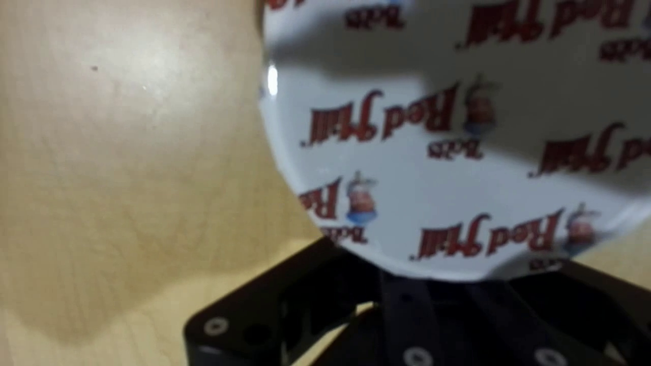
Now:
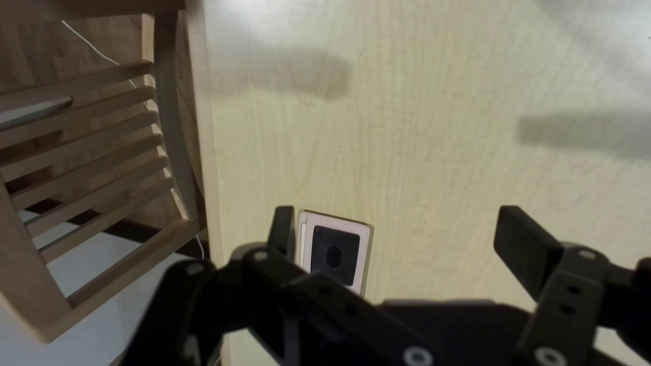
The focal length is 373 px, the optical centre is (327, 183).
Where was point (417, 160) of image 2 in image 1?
out of view
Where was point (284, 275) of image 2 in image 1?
on the gripper
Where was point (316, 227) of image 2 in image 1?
out of view
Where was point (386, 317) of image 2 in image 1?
on the gripper
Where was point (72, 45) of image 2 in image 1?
out of view
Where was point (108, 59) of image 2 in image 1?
out of view
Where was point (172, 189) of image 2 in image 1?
out of view
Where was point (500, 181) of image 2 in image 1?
out of view
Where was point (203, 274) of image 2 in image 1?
on the gripper
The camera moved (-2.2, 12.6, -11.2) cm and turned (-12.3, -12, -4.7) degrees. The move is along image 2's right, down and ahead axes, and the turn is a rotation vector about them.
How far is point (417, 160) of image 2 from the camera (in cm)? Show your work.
In image 1: out of view, so can't triangulate
Depth ≈ 34.6 cm
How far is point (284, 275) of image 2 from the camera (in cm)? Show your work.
In image 1: it moves with the camera, so can't triangulate
Depth ≈ 10.4 cm
